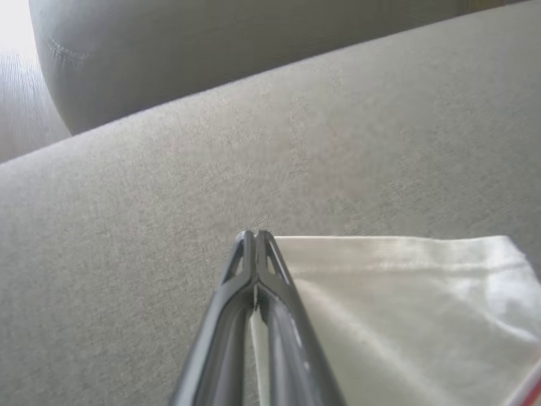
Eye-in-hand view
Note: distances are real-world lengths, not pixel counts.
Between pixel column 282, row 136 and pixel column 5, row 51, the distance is 101.2cm.
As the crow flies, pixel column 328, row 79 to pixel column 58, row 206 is 18.2cm.
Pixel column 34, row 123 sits 62.1cm from the camera.
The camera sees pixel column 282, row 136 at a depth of 16.5cm.
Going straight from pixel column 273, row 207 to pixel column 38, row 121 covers 76.4cm.
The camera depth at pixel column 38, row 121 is 62.4cm.
